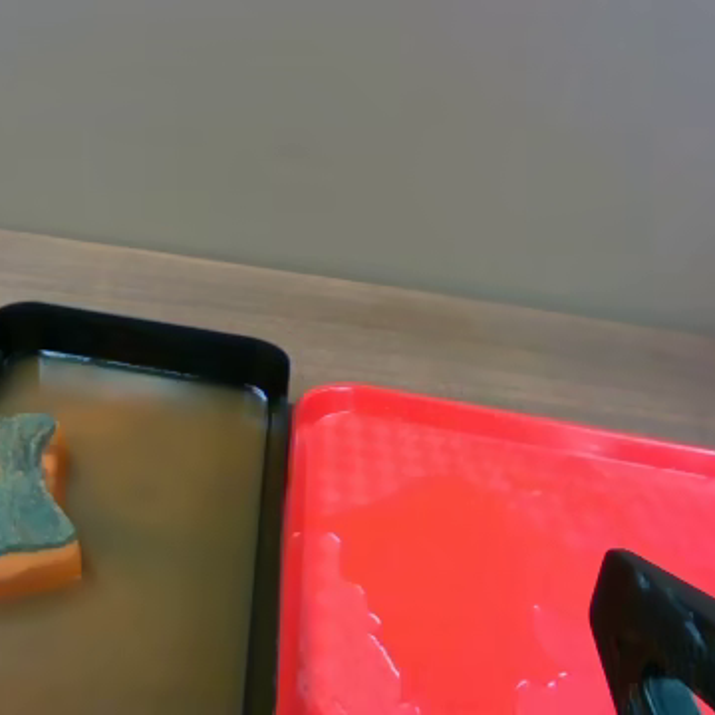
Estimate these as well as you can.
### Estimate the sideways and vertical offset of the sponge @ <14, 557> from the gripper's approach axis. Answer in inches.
Left: 4in, down: 4in.

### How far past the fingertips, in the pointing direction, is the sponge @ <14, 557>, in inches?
5in.

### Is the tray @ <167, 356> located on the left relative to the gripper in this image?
Yes.

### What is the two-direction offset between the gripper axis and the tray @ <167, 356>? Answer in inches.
Left: 3in, down: 4in.

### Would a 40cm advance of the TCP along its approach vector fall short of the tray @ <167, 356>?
No.

